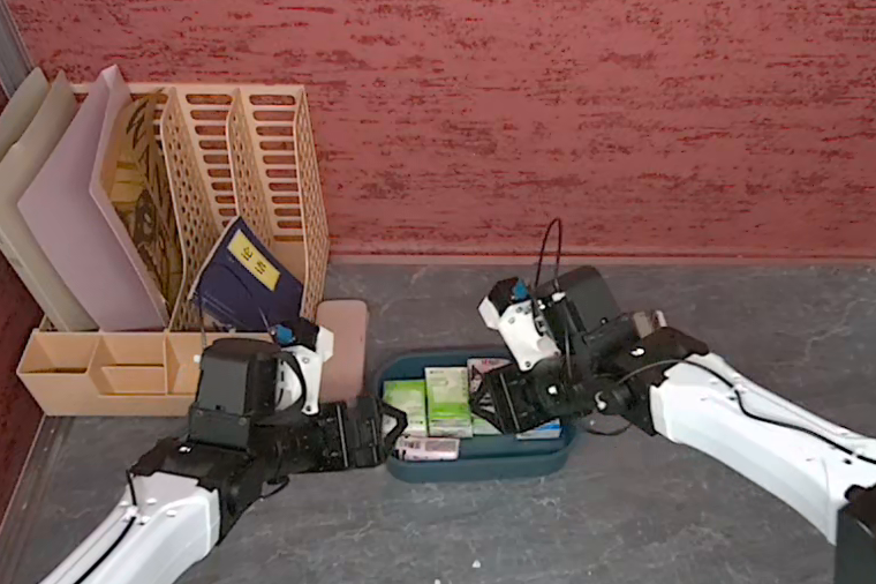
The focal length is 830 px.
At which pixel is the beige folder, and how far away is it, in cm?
(9, 164), 90.6 cm
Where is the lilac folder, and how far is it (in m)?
(61, 204), 0.920 m
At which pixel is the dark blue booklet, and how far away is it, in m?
(242, 281), 1.068 m
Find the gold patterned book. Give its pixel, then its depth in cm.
(135, 188), 101.8 cm
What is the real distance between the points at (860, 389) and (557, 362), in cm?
53.4
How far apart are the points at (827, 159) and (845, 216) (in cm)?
11.8
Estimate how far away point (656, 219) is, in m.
1.216
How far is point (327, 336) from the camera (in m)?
0.816
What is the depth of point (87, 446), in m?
1.038
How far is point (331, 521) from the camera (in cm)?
97.0
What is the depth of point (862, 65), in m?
1.026
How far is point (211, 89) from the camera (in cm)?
104.3
